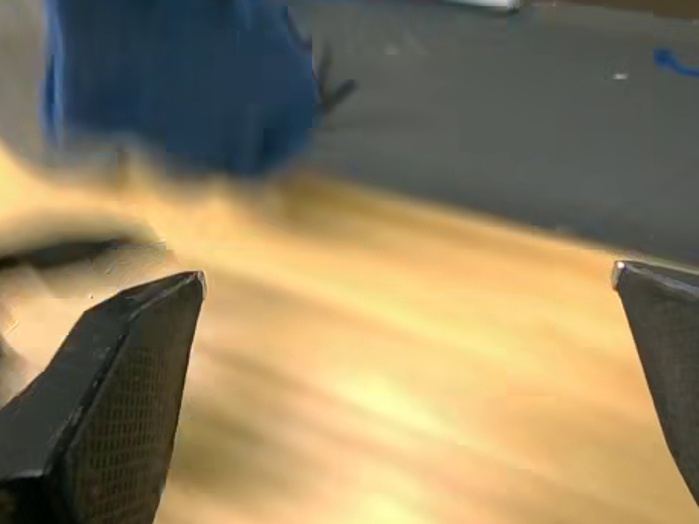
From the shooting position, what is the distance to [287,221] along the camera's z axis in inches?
13.41

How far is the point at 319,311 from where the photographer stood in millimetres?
318

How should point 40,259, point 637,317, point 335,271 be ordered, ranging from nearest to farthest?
point 637,317 → point 40,259 → point 335,271

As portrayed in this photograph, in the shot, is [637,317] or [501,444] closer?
[637,317]

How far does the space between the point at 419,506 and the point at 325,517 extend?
44mm

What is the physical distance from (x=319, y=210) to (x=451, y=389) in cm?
12.2

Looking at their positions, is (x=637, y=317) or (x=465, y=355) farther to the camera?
(x=465, y=355)

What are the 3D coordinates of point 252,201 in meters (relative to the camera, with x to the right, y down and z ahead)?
(-0.057, -0.035, 0.351)

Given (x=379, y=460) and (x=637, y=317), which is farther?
(x=379, y=460)

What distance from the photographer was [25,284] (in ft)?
0.78

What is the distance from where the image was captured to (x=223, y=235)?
13.74 inches

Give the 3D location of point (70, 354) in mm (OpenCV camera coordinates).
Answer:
(-34, 11, 73)

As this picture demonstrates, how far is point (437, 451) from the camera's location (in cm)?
27.8

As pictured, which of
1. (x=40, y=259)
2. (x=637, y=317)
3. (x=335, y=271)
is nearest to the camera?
(x=637, y=317)

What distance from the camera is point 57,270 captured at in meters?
0.24

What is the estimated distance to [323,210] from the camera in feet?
1.10

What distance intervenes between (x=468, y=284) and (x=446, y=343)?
32mm

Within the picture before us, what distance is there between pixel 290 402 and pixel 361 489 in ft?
0.18

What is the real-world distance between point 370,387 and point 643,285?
0.21 m

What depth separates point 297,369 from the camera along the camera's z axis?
1.019ft

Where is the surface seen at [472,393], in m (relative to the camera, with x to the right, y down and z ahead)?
(0.058, 0.061, 0.282)

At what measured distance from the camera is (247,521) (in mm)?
293

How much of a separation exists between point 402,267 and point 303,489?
0.12m
